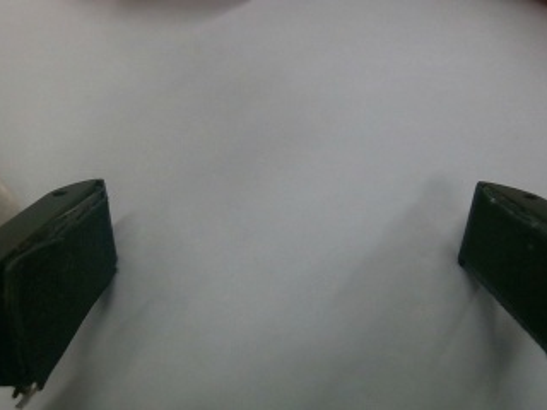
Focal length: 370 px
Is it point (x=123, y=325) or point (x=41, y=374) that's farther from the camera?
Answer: point (x=123, y=325)
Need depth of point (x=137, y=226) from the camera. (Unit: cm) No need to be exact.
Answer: about 10 centimeters
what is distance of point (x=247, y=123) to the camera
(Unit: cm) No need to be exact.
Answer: about 12 centimeters
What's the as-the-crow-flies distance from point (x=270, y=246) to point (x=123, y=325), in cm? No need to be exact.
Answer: about 4 centimeters
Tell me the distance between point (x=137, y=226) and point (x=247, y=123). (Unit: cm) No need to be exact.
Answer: about 4 centimeters
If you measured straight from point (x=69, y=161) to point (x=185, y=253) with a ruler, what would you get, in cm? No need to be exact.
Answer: about 5 centimeters
